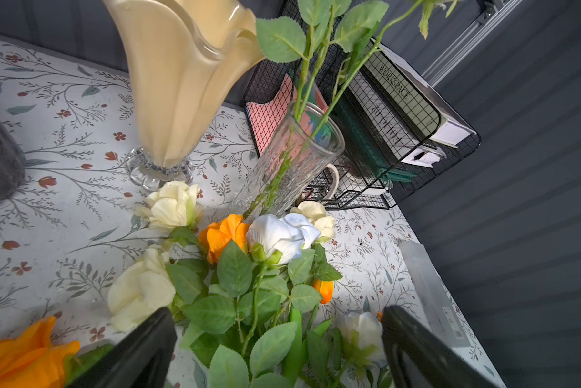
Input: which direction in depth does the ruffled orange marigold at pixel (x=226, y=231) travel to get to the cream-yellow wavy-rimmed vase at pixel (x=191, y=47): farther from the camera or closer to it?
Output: closer
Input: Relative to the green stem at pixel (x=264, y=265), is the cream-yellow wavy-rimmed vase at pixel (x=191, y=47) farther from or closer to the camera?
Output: closer
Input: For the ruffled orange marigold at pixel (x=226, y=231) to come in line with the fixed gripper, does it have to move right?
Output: yes
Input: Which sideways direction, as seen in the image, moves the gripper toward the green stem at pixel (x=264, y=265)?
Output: left
